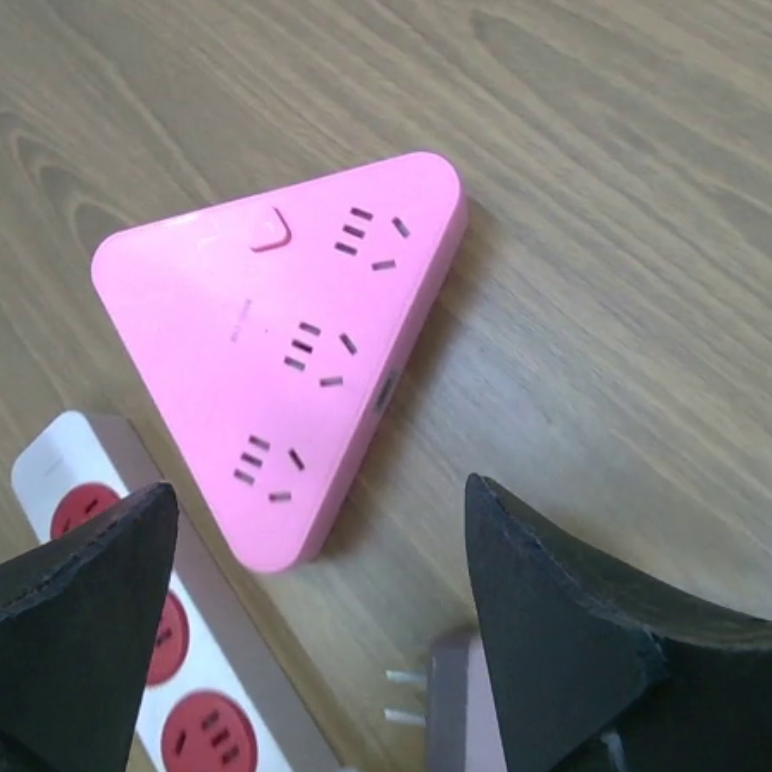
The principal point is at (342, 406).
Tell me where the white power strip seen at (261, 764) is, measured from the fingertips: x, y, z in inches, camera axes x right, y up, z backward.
[-0.8, -3.8, -2.7]
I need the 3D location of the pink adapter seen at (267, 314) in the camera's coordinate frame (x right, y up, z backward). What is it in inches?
[-1.0, 1.2, -9.1]
